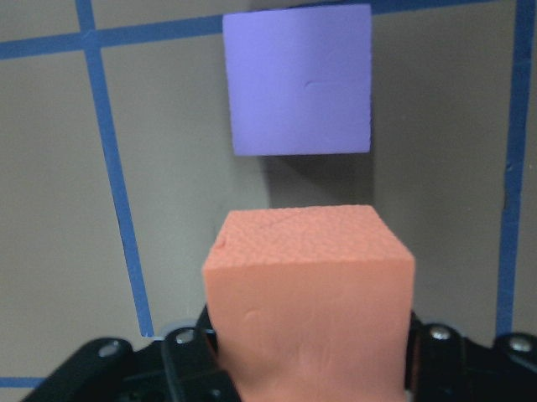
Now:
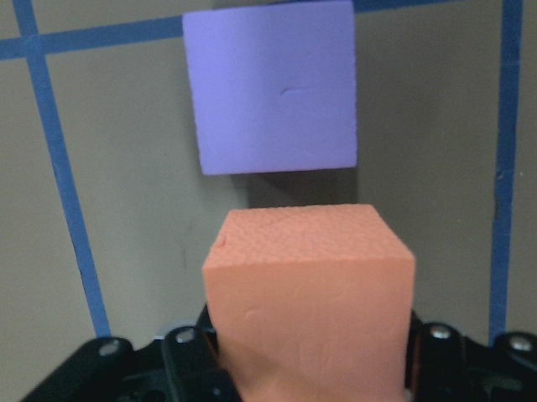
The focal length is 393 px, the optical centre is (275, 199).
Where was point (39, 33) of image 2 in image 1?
[96, 28]
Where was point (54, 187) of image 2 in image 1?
[104, 166]
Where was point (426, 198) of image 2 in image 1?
[438, 187]
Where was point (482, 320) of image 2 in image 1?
[489, 304]
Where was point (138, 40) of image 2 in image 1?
[181, 37]
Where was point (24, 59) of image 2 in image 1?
[82, 51]
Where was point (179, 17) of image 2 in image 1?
[220, 17]
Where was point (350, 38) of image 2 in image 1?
[367, 37]
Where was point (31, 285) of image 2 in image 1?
[80, 252]
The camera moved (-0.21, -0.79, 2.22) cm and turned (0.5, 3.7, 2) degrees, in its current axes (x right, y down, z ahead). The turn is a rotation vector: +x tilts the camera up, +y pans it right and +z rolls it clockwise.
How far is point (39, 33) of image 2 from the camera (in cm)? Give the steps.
Same point in image 1: (96, 28)
Lens distortion: small
Corrected for the turn = (96, 28) rotated by (-0.5, -3.7, -2) degrees = (59, 33)
Parallax in x = 59 - 39 = 20 px
Pixels from centre = 59 - 275 = -216 px
Depth = (focal length · move right - pixels from centre · move ahead) / parallax = (393 · (-0.21) - (-216) · 2.22) / 20 = (-82.53 - (-479.52)) / 20 = 396.99 / 20 = 19.8 cm
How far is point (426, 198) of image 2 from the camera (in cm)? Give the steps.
Same point in image 1: (438, 187)
Lens distortion: small
Corrected for the turn = (438, 187) rotated by (-0.5, -3.7, -2) degrees = (409, 186)
Parallax in x = 409 - 426 = -17 px
Pixels from centre = 409 - 275 = 134 px
Depth = (focal length · move right - pixels from centre · move ahead) / parallax = (393 · (-0.21) - 134 · 2.22) / (-17) = (-82.53 - 297.48) / (-17) = -380.01 / (-17) = 22.4 cm
